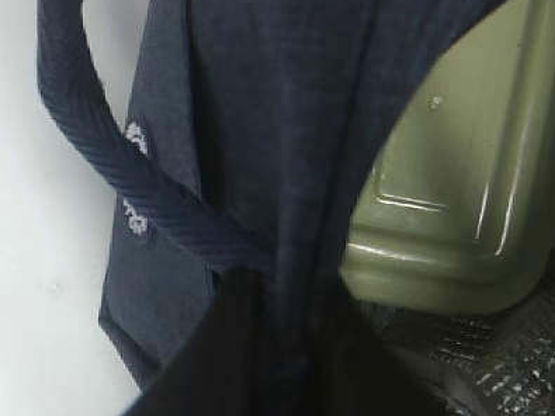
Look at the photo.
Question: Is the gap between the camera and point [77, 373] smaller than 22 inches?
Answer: Yes.

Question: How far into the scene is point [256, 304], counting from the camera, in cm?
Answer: 10.4 centimetres.

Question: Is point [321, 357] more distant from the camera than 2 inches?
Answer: Yes.

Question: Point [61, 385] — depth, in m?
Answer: 0.238 metres.

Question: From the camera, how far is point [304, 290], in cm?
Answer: 9.3 centimetres.

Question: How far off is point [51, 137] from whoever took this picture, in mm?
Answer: 222 millimetres.

